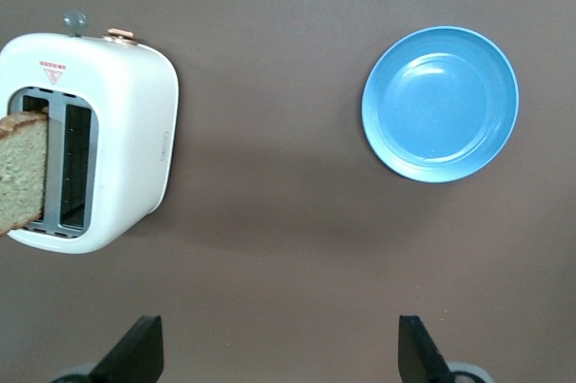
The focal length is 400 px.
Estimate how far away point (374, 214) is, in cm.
57.4
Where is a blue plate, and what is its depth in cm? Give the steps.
Pixel: (441, 93)
Edges: (362, 104), (517, 104)
Span in pixels = 517 - 362 = 155 px
True span ≈ 19.8 cm
Depth = focal length × true span / span in pixels = 400 × 19.8 / 155 = 51.1 cm
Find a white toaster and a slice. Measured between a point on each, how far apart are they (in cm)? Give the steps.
White toaster: at (108, 90), depth ≈ 37.9 cm
Slice: at (8, 150), depth ≈ 35.1 cm
Difference across the image ≈ 9.5 cm
Depth difference = 37.9 - 35.1 = 2.8 cm
Distance = √(difference across the image² + depth difference²) = √(9.5² + 2.8²) = 9.9 cm
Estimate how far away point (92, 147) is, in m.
0.39
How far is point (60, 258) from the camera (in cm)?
60.2
